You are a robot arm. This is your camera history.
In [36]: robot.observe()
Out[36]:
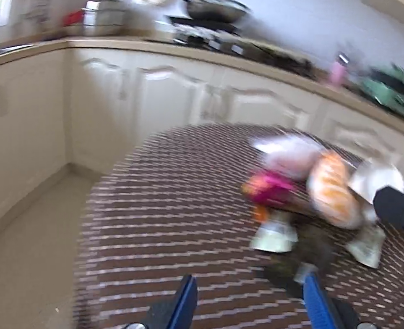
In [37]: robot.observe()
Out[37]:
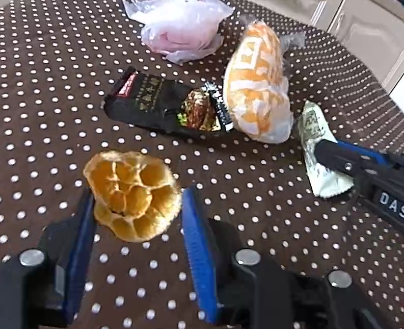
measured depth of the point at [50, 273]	0.073 m
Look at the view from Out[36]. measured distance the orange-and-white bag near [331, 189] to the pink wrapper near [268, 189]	0.081 m
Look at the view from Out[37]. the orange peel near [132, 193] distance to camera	0.115 m
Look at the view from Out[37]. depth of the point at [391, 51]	0.948 m
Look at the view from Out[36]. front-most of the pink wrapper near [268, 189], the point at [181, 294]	the point at [181, 294]
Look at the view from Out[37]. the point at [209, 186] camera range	0.201 m
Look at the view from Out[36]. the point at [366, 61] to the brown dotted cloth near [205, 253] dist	1.442 m
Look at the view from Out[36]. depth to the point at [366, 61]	1.141 m
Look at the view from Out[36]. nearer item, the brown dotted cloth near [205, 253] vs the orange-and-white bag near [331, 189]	the brown dotted cloth
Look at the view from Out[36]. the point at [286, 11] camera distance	1.208 m
